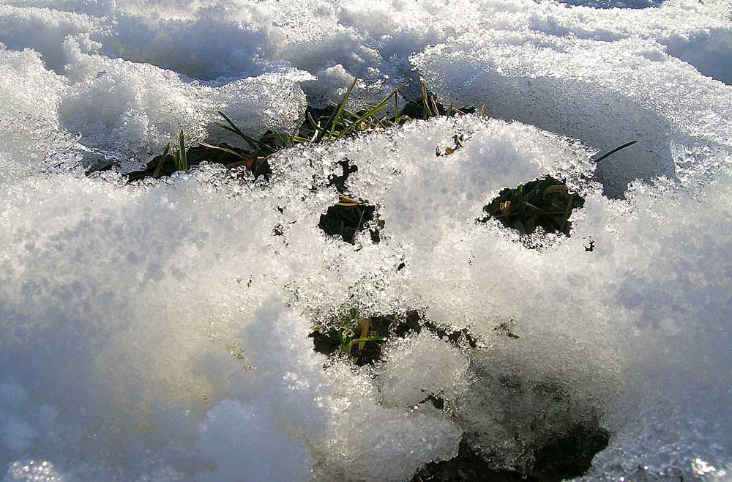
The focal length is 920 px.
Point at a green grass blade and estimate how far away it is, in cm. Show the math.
Position in the image: (342, 108)
Endpoints: (329, 139), (356, 77)
Apparent size = sqrt((356 - 329)^2 + (139 - 77)^2) = 68 px
Actual size ≈ 5.5 cm
Distance = focal length * actual size / apparent size = 920 * 5.5 / 68 = 74.4 cm
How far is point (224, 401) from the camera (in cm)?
51.0
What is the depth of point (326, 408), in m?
0.519
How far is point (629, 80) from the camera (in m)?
0.717
